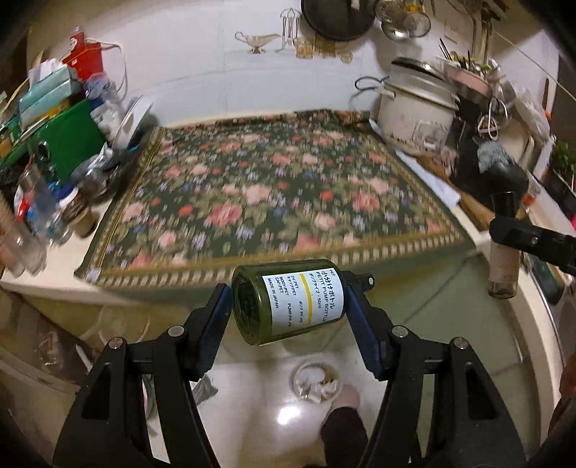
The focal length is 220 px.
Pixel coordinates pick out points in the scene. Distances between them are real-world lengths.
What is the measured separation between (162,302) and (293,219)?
9.58 inches

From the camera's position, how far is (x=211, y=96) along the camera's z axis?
0.565 metres

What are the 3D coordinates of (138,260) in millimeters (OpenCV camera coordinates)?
(-238, 45, 291)

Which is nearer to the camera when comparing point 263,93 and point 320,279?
point 320,279

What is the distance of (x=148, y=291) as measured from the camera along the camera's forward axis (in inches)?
10.26

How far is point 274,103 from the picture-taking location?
625 millimetres

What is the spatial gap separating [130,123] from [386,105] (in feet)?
2.364

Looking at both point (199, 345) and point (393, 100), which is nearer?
point (199, 345)

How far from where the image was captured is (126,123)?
15.62 inches

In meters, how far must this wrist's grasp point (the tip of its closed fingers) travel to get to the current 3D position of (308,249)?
0.194

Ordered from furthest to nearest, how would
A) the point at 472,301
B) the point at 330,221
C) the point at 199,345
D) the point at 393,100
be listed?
the point at 393,100 → the point at 472,301 → the point at 330,221 → the point at 199,345

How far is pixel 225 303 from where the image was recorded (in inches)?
4.09

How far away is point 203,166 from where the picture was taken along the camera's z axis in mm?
480

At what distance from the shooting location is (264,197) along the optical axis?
0.402 metres

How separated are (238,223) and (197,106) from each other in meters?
0.491

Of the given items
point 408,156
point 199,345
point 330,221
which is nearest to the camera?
point 199,345

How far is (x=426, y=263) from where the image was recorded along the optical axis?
31.5 centimetres

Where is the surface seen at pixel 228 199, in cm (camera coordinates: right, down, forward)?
(-10.9, -6.0, 39.4)

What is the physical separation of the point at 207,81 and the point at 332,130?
1.419ft

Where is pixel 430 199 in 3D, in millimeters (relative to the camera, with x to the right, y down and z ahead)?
(325, -73, 429)

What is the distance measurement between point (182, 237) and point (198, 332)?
29.1cm

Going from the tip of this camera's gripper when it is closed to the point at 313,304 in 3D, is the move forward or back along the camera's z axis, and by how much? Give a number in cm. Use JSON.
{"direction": "back", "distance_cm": 2.9}

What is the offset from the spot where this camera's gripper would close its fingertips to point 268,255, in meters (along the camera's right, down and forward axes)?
(-0.029, -0.002, 0.182)

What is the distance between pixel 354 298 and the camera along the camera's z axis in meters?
0.101

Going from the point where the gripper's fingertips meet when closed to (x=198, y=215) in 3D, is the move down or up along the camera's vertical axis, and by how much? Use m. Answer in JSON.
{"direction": "up", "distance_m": 0.064}

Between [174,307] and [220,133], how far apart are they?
54.4cm
